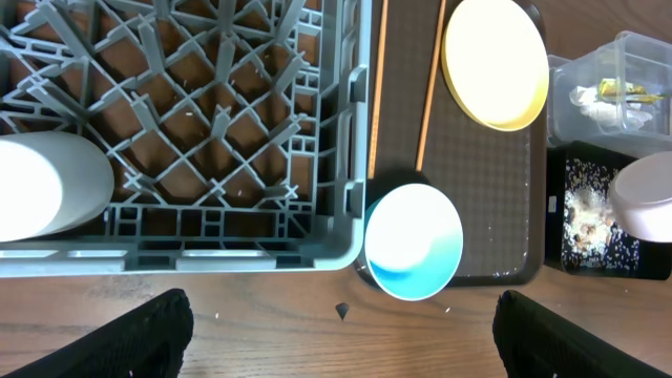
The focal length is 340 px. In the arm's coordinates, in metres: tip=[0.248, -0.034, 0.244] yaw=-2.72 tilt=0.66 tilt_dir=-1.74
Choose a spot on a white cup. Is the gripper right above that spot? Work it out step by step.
White cup: pixel (57, 176)
Going straight down, the gripper lands at: (244, 251)
Gap right in the picture ≈ -0.110 m
Gap up in the picture ≈ 0.047 m
Picture right, in the arm's axes = (cos(yaw), sin(yaw)) = (cos(-2.72), sin(-2.72)) = (-0.912, -0.409)
Picture up, in the arm's axes = (-sin(yaw), cos(yaw)) = (0.409, -0.912)
Move = gap right × picture right + gap up × picture up = -0.110 × (-0.912, -0.409) + 0.047 × (0.409, -0.912) = (0.120, 0.002) m
New position = tip + move = (0.248, -0.034) + (0.120, 0.002) = (0.368, -0.032) m
Distance to move = √(0.120² + 0.002²) = 0.120 m
Lined up (within 0.02 m)? 0.120 ≥ 0.02, so no
